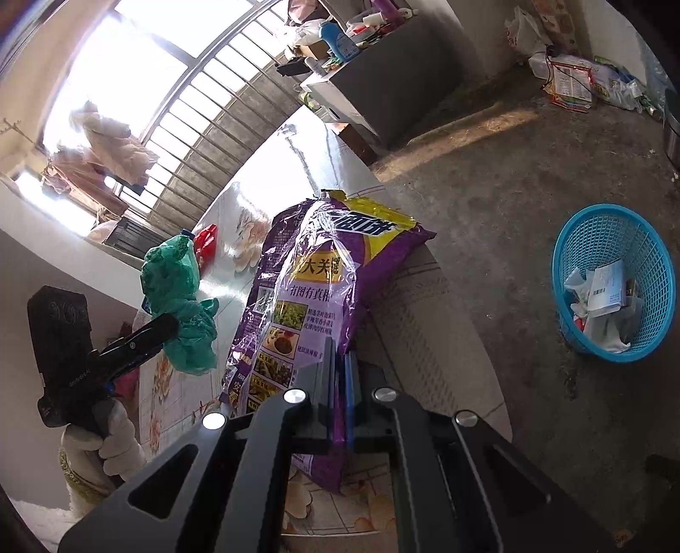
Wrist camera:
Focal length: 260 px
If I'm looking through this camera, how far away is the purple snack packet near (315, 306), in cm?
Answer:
14 cm
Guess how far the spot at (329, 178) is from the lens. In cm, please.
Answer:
25 cm
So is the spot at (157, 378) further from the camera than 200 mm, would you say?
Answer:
yes
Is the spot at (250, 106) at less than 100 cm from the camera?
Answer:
no
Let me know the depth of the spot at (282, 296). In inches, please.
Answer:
6 in
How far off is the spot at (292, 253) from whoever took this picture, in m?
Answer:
0.17 m
